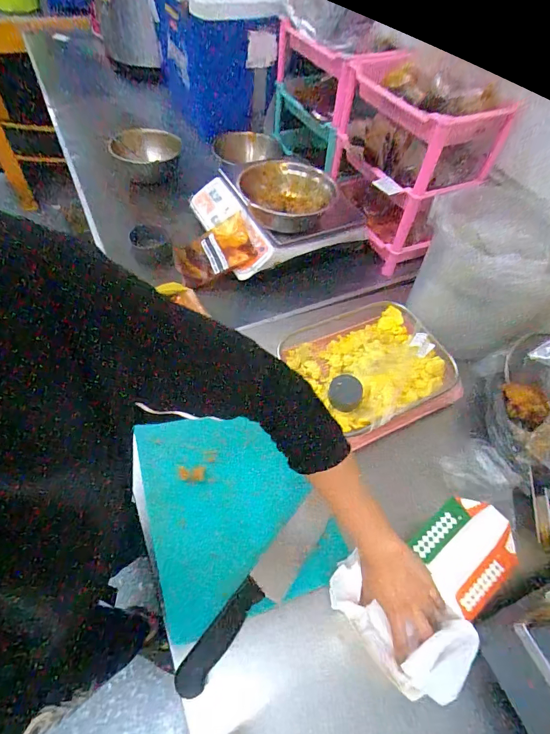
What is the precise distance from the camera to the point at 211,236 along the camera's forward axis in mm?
839

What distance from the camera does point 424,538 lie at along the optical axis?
1.651 ft

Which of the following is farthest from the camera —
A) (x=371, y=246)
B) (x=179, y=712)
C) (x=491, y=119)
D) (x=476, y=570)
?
(x=371, y=246)

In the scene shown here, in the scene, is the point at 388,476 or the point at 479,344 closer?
the point at 388,476

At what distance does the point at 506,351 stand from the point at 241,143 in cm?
88.4

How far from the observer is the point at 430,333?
0.71 m

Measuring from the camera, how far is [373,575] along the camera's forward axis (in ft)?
1.43

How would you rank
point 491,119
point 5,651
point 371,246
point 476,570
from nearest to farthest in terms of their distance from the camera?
point 5,651, point 476,570, point 491,119, point 371,246

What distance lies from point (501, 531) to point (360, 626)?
220 mm

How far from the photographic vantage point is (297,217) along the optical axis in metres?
0.75

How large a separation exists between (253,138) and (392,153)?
1.433 feet

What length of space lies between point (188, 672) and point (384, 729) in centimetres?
23.0

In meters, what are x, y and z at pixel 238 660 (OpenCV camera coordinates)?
(-0.043, 0.342, 0.451)

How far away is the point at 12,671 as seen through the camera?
0.31 m

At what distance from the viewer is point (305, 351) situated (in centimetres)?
68.6

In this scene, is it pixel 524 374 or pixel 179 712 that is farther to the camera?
pixel 524 374

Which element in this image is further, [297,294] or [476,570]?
[297,294]

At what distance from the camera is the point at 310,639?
0.47 m

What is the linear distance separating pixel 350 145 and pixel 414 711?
991 mm

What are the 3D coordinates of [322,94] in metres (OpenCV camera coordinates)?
(0.134, -0.769, 1.091)

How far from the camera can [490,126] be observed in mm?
687

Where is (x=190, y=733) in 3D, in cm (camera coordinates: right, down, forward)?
(-8.7, 38.0, 40.1)

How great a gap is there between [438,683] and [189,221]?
904 millimetres
